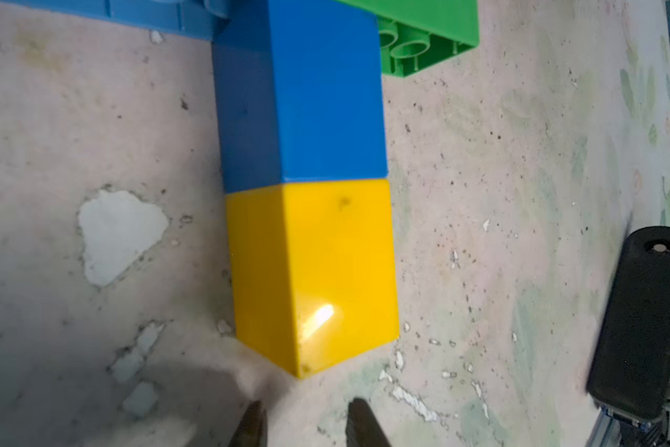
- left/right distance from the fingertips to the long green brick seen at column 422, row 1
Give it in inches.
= right 1.2
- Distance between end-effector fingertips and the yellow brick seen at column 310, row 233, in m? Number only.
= 0.048
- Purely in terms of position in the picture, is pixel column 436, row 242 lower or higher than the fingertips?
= higher
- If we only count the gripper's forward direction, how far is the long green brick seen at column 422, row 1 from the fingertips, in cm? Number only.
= 4.7
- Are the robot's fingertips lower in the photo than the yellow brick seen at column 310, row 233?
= yes
